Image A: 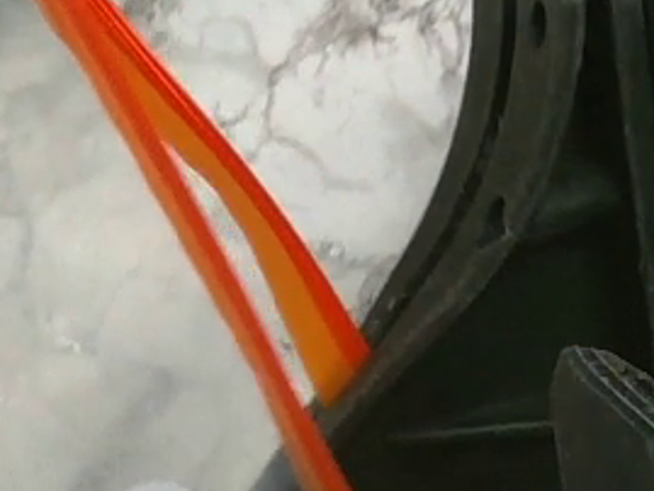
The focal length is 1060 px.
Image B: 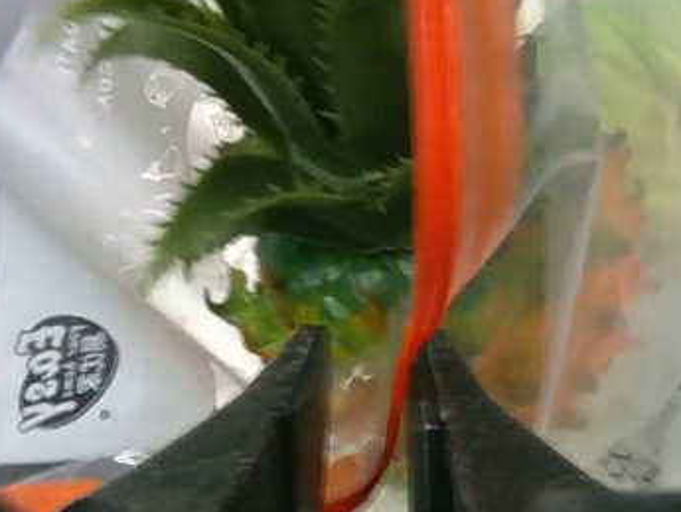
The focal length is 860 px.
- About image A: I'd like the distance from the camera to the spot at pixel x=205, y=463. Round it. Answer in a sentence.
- The spot at pixel x=205, y=463 sits about 17 inches away.
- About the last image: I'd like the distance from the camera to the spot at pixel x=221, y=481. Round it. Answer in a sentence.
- I'd estimate 3 inches.
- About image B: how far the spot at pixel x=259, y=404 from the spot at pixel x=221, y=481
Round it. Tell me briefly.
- ~1 inch
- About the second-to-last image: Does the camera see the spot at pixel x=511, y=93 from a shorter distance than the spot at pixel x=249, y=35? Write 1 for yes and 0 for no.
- 1
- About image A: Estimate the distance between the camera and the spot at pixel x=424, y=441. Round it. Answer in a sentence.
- That's 7 inches.
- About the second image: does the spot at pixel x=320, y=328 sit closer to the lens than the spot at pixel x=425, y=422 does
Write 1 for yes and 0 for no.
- 0
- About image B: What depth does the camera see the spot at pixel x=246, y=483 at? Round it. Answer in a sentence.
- It's 3 inches away.
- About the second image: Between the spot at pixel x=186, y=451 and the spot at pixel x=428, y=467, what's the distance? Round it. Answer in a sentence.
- That's roughly 1 inch.
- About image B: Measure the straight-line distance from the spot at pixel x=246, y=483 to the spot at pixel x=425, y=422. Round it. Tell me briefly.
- 1 inch or so.
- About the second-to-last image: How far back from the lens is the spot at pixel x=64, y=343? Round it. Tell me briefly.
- 17 inches.
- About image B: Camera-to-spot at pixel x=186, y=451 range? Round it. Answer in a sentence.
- The depth is 4 inches.
